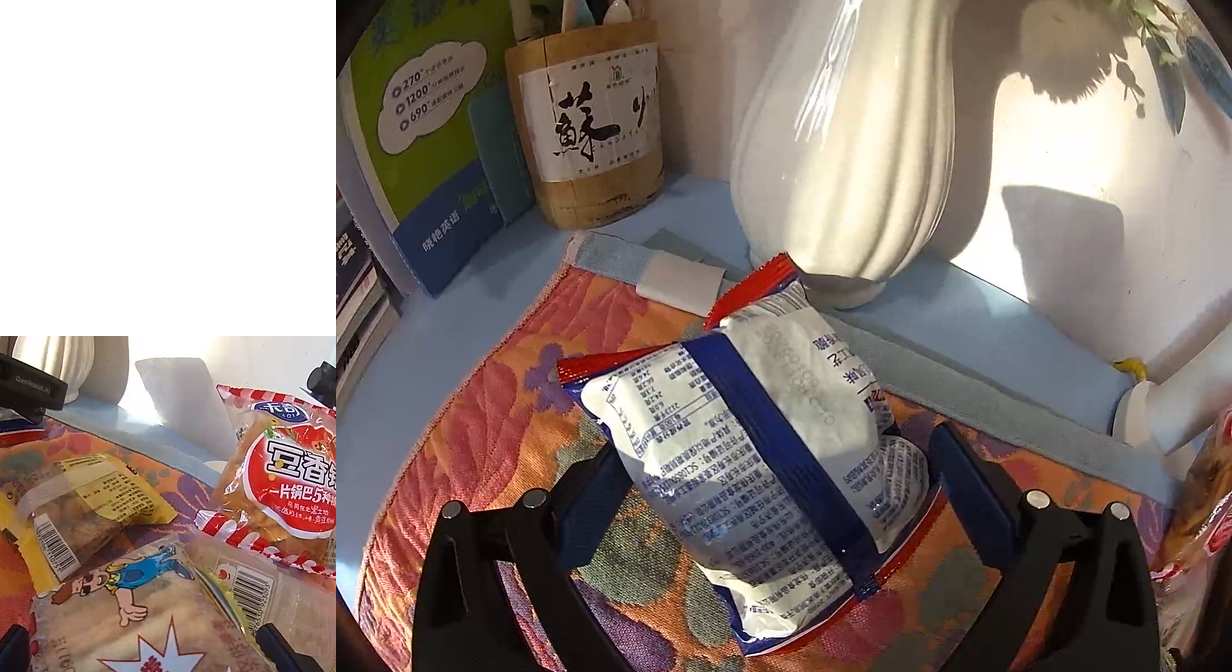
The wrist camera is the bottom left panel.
1. Of the red-and-white crisp bag at pixel (285,479) and the yellow-ended packet at pixel (74,506), which has the smaller depth?
yellow-ended packet
2. What is the depth value of the surface at (266,509)? Measure in inches. Number only.
5.8
3. Find the distance between the red-and-white crisp bag at pixel (285,479) and the yellow-ended packet at pixel (74,506). Measure in inches. Number only.
4.4
4. Give the depth of the surface at (194,582) relative to the camera. Measure in inches. Number only.
3.2
